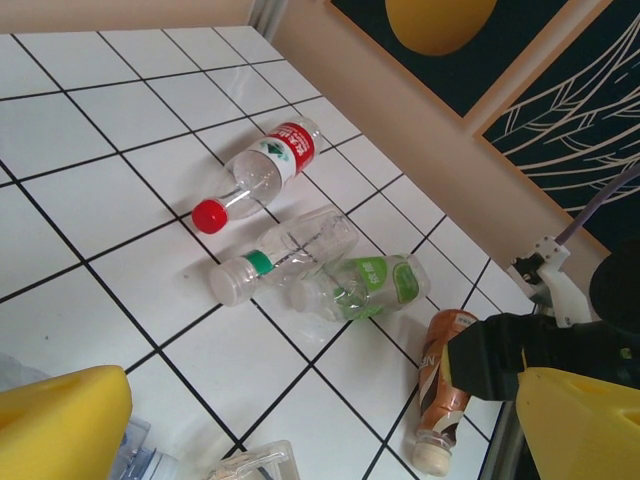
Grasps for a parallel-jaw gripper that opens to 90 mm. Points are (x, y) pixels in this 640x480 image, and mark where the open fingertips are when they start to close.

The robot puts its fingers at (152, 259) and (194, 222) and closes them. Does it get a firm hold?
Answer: No

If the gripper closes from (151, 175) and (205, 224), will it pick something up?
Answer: No

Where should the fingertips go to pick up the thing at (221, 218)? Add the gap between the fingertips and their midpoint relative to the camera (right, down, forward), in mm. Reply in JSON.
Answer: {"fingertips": [[180, 226], [230, 229]], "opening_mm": 50, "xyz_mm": [-112, -14, 397]}

